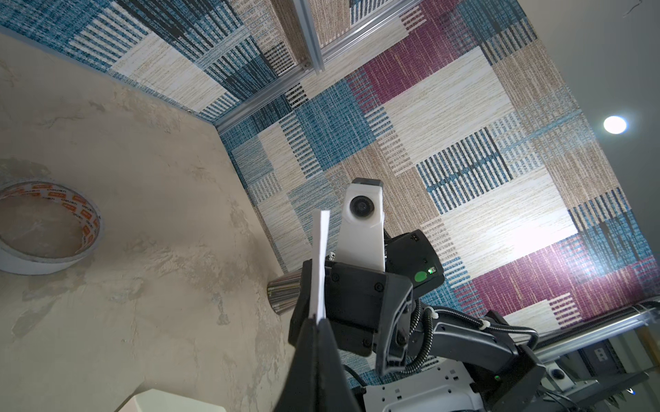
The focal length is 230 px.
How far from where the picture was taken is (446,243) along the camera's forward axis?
0.70 meters

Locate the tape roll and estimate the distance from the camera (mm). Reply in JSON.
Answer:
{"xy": [46, 228], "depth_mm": 246}

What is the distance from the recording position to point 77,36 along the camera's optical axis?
37.2cm

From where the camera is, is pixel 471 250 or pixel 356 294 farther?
pixel 471 250

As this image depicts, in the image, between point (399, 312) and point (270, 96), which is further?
point (270, 96)

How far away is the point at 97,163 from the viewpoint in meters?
0.33

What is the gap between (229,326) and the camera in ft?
1.37

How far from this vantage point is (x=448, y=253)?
69.7cm

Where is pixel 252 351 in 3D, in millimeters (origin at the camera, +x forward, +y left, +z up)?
(444, 123, -274)

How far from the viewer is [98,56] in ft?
1.36

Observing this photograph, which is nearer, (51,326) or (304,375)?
(304,375)

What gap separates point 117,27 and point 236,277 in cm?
47.5

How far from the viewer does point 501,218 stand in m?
0.67

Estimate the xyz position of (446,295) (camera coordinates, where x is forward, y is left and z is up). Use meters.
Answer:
(0.704, -0.396, -0.277)

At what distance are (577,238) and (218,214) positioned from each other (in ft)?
3.16

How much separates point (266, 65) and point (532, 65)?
0.74 metres

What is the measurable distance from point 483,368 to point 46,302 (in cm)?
57.0

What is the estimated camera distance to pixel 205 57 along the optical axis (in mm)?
539
